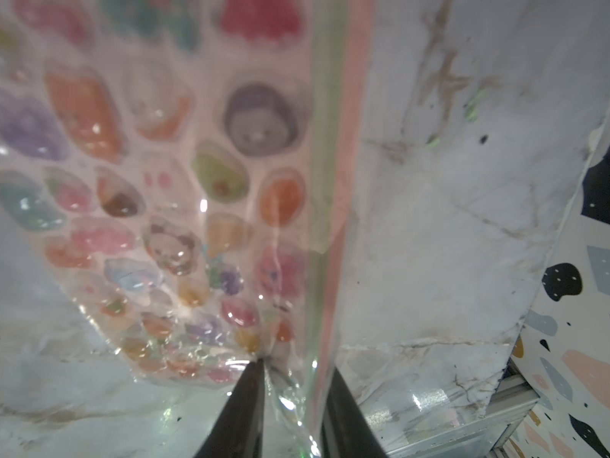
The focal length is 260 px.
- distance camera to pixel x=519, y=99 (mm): 85
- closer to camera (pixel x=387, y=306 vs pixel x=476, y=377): pixel x=387, y=306
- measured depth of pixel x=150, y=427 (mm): 160
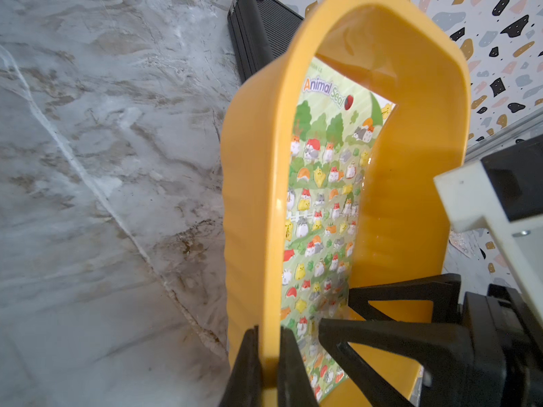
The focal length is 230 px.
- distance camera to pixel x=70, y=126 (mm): 185
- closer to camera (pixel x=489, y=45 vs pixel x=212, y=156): pixel x=212, y=156
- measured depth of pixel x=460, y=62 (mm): 128
